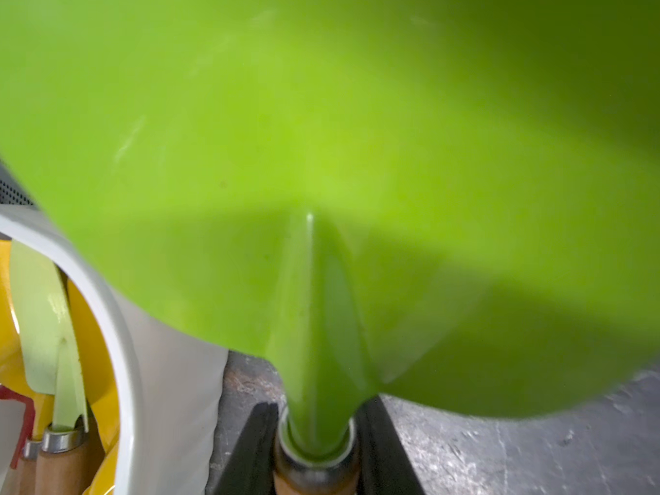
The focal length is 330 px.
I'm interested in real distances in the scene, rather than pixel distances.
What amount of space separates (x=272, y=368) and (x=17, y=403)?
195 mm

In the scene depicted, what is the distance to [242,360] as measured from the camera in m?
0.160

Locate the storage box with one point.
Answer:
(168, 387)

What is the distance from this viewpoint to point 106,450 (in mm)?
164

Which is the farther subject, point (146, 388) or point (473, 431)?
point (473, 431)

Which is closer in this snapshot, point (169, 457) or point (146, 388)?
point (146, 388)

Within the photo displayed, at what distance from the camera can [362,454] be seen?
2.97 inches

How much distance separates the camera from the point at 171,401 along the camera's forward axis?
0.113m

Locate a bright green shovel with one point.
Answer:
(359, 136)

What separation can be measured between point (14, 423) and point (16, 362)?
6.6 centimetres

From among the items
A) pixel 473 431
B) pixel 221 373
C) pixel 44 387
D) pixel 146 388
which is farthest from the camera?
pixel 44 387

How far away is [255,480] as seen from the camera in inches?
2.65

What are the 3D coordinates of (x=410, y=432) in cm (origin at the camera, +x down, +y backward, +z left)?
(6.8, -13.3, -3.1)

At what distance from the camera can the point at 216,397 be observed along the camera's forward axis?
154 mm

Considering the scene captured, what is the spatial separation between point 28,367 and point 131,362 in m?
0.138

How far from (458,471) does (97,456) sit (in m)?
0.184

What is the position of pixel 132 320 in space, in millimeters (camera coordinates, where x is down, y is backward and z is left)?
(21, -98, 61)

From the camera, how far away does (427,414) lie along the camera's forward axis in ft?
0.425

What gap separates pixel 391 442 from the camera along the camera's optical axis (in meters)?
0.079
